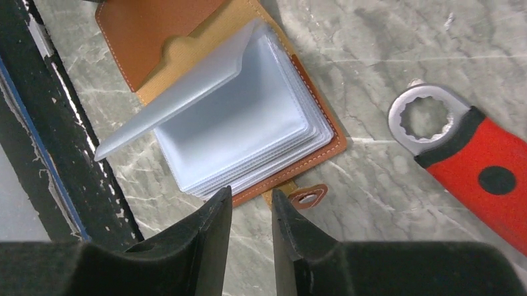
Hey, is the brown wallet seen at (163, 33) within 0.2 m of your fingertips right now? yep
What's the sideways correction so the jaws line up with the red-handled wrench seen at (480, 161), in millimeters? right: 102
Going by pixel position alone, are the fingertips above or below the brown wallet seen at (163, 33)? below
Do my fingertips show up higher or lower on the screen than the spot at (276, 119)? lower
